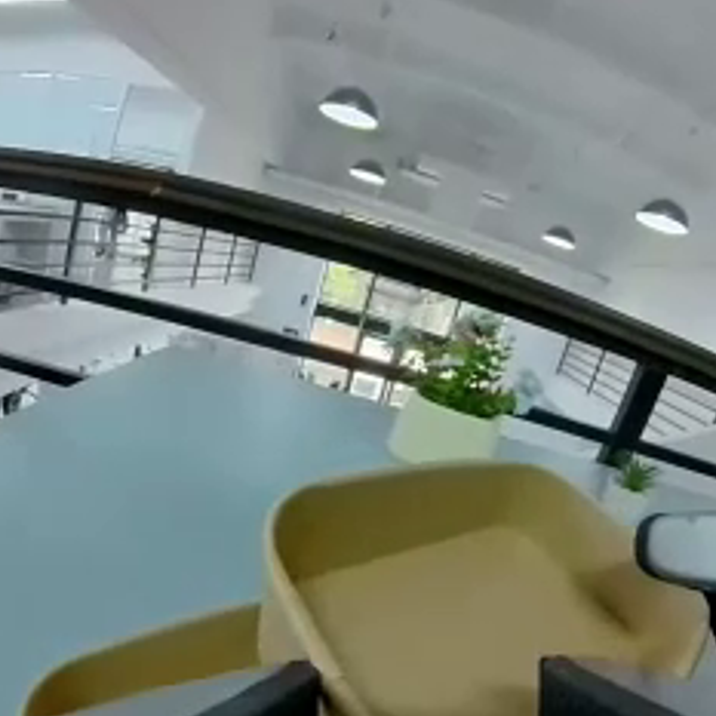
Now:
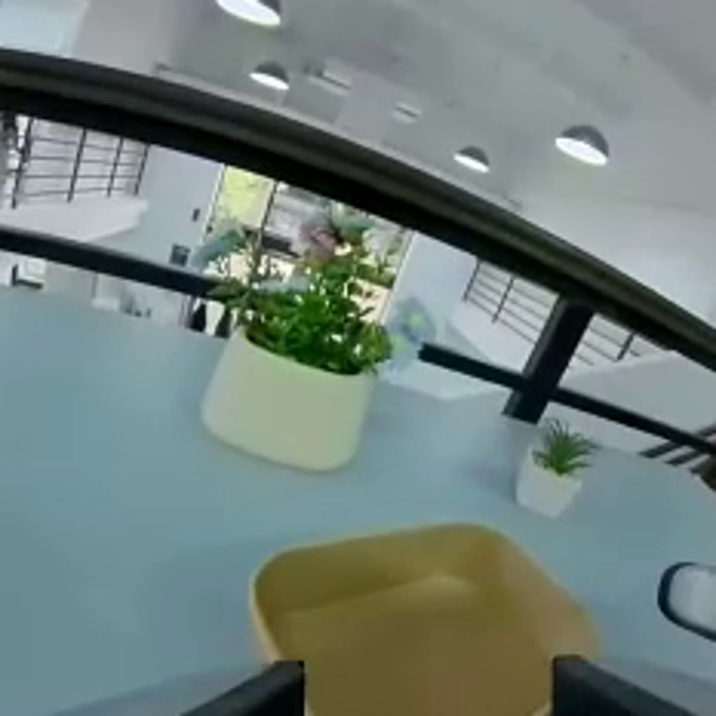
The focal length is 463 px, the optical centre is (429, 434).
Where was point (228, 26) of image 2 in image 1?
[330, 130]
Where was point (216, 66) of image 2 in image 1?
[319, 165]
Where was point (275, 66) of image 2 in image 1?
[372, 162]
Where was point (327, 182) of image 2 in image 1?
[452, 286]
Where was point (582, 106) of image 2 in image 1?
[659, 180]
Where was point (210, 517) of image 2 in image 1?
hidden
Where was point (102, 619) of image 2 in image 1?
hidden
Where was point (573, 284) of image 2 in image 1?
[638, 350]
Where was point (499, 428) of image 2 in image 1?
[588, 469]
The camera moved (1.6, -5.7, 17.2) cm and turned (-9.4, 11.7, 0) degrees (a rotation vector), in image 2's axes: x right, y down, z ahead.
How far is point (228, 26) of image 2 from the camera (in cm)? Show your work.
Match in image 1: (330, 130)
Lens distortion: too large to triangulate
Depth by eye ≈ 375.8 cm
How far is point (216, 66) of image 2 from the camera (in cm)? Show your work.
Match in image 1: (319, 165)
Lens distortion: too large to triangulate
Depth by eye ≈ 422.8 cm
